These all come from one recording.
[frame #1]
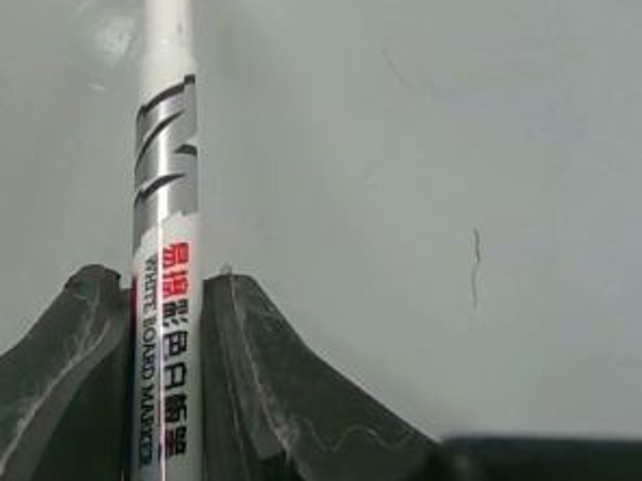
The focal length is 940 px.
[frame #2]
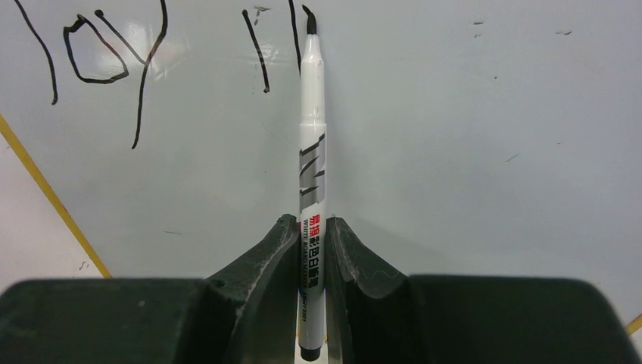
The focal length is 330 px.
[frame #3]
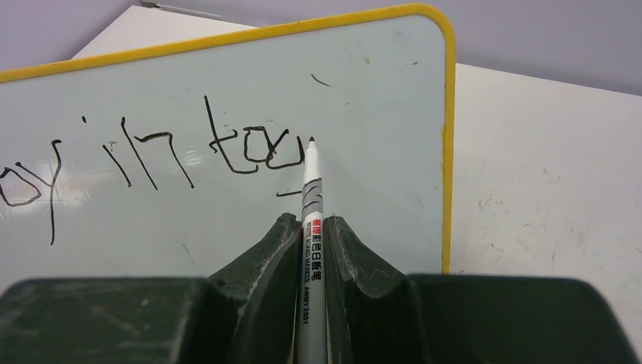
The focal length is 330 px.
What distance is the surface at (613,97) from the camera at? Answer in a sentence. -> It's roughly 17.7 in from the lens.
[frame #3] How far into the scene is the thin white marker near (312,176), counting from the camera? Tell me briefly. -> Depth: 6.5 in.
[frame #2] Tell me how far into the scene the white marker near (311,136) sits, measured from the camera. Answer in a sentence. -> The white marker near (311,136) sits about 4.4 in away.
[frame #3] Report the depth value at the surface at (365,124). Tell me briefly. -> Close to 7.7 in.
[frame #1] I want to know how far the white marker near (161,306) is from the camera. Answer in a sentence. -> It's about 5.0 in away.
